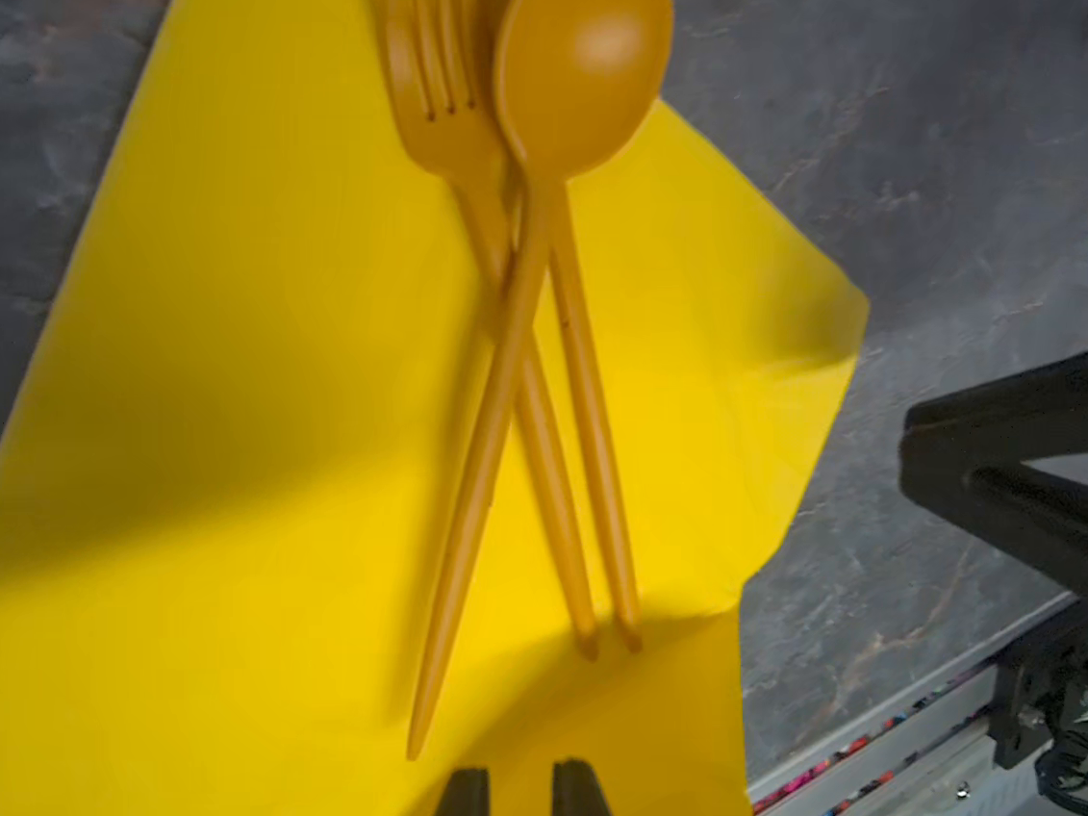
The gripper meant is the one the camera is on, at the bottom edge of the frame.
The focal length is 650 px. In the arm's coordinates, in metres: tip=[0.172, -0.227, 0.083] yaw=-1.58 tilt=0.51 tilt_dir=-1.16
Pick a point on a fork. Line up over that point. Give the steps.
Fork: at (432, 68)
Spot straight below the gripper: (363, 584)
Gap right in the picture ≈ 0.018 m
Gap up in the picture ≈ 0.106 m
Picture right, in the arm's axes = (cos(yaw), sin(yaw)) = (cos(-1.58), sin(-1.58)) = (-0.009, -1.000)
Picture up, in the arm's axes = (-sin(yaw), cos(yaw)) = (1.000, -0.009)
Move = gap right × picture right + gap up × picture up = 0.018 × (-0.009, -1.000) + 0.106 × (1.000, -0.009) = (0.106, -0.019) m
Goal = tip + move = (0.172, -0.227) + (0.106, -0.019) = (0.278, -0.246) m
Length of the move = √(0.106² + (-0.019)²) = 0.108 m
Lined up already (within 0.02 m)? 0.108 ≥ 0.02, so no
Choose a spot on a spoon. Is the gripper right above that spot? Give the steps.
Spoon: at (581, 38)
Spot straight below the gripper: (363, 584)
Gap right in the picture ≈ 0.045 m
Gap up in the picture ≈ 0.111 m
Picture right, in the arm's axes = (cos(yaw), sin(yaw)) = (cos(-1.58), sin(-1.58)) = (-0.009, -1.000)
Picture up, in the arm's axes = (-sin(yaw), cos(yaw)) = (1.000, -0.009)
Move = gap right × picture right + gap up × picture up = 0.045 × (-0.009, -1.000) + 0.111 × (1.000, -0.009) = (0.111, -0.046) m
Goal = tip + move = (0.172, -0.227) + (0.111, -0.046) = (0.283, -0.273) m
Length of the move = √(0.111² + (-0.046)²) = 0.120 m
Lined up (within 0.02 m)? 0.120 ≥ 0.02, so no
